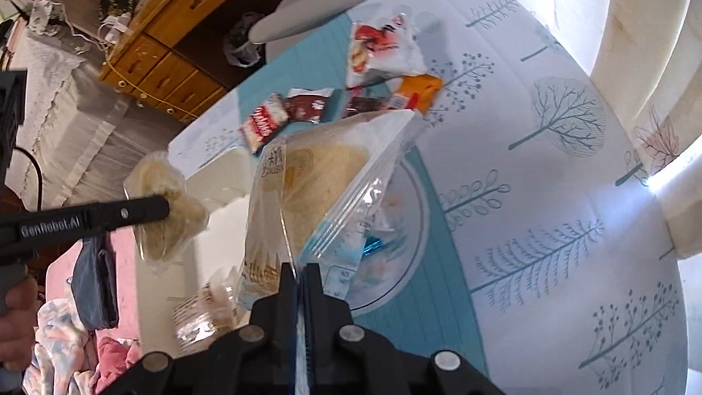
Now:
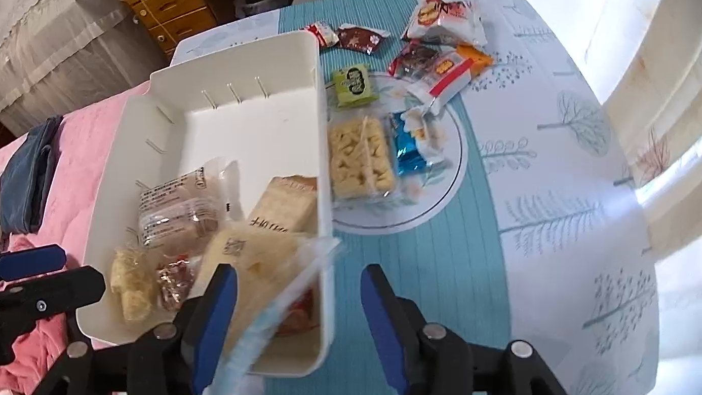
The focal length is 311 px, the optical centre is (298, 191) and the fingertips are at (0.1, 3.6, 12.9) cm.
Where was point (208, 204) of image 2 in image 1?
[218, 314]
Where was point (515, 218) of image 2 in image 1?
[487, 273]
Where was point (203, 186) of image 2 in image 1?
[211, 300]
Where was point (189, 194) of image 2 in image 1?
[203, 309]
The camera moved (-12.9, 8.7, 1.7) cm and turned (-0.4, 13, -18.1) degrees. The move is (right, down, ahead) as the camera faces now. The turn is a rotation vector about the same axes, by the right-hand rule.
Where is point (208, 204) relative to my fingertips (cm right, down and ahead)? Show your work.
Same point in image 1: (218, 314)
Lens distortion: too large to triangulate
Depth by eye ≈ 30.7 cm
Right of the camera ≈ -9.1 cm
Down from the camera ≈ 1.3 cm
From the fingertips = (right, down, depth) - fingertips = (-9.1, 1.3, 30.7) - (0.1, 3.6, 12.9) = (-9.2, -2.3, 17.8) cm
Between the fingers? no
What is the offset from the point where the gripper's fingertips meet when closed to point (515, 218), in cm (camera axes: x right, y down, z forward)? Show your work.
Same point in image 1: (487, 273)
Lens distortion: too large to triangulate
Depth by eye ≈ 25.0 cm
Right of the camera ≈ 21.3 cm
Down from the camera ≈ 2.7 cm
From the fingertips = (right, down, depth) - fingertips = (21.3, 2.7, 25.0) - (0.1, 3.6, 12.9) = (21.2, -0.9, 12.1) cm
Between the fingers? no
